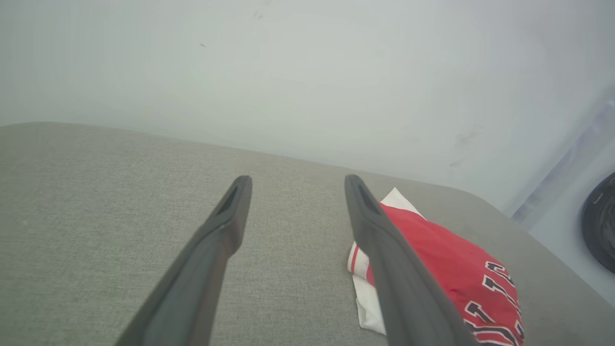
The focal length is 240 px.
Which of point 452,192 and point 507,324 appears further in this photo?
point 452,192

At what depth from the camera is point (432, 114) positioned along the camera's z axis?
2.347 feet

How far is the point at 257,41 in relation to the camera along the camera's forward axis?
534 millimetres

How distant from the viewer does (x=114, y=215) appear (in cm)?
24.6

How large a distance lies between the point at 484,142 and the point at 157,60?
1.01 m

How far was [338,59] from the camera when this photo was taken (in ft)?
1.93

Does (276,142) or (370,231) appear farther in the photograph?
(276,142)

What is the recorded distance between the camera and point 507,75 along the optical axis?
701 mm

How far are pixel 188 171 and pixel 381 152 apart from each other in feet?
1.87

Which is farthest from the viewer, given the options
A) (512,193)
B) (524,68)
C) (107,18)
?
(512,193)

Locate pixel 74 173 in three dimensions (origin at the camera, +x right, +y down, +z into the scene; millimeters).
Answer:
(-291, 11, 283)

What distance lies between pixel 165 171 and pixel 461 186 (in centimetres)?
97.4

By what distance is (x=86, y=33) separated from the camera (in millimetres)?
463

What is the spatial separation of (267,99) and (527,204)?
1.16 metres

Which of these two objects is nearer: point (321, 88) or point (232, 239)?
point (232, 239)

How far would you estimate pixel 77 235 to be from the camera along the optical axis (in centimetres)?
21.5

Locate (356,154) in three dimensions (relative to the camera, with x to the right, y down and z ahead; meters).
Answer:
(0.154, -0.033, 0.729)

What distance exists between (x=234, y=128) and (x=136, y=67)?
24.9cm

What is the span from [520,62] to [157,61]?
1007 millimetres

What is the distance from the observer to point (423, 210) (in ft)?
1.50

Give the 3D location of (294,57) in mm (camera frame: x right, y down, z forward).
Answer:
(-28, -260, 566)

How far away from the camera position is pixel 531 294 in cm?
33.9

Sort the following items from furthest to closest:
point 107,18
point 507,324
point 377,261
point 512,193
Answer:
point 512,193
point 107,18
point 507,324
point 377,261
